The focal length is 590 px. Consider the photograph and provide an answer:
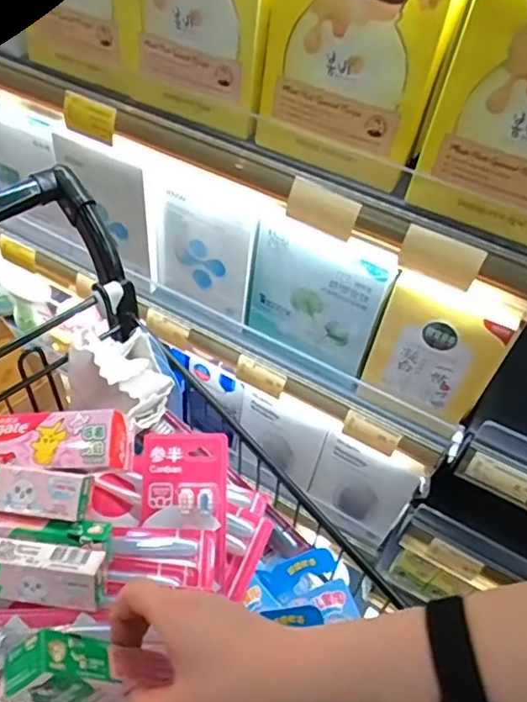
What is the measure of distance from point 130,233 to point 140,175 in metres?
0.096

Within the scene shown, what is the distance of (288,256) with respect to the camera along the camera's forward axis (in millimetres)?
629

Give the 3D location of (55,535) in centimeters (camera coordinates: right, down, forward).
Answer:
(-15.9, 14.0, 43.2)

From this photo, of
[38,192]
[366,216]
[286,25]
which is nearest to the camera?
[286,25]

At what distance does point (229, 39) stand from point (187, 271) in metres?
0.287

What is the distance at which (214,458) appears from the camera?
520mm

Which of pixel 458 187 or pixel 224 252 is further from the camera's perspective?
pixel 224 252

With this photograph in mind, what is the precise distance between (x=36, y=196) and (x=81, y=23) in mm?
165

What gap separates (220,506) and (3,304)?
2.524ft

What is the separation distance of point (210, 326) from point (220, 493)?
297 mm

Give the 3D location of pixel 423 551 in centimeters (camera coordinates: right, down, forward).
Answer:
(21.4, 27.2, 79.6)

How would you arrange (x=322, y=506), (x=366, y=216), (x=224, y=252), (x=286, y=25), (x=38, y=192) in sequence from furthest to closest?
(x=322, y=506) → (x=224, y=252) → (x=38, y=192) → (x=366, y=216) → (x=286, y=25)

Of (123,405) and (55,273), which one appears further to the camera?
(55,273)

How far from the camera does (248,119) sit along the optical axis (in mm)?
541

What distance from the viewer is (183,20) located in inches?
20.16

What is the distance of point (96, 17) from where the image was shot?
555 mm

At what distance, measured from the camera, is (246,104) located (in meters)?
0.533

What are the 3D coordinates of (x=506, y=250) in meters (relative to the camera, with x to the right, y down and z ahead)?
(0.194, -0.080, 0.494)

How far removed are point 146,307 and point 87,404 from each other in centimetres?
23.9

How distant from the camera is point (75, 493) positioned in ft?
1.447

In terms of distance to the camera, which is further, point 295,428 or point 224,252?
point 295,428

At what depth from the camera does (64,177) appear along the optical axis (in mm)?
586

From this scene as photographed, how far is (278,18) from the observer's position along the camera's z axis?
474 mm
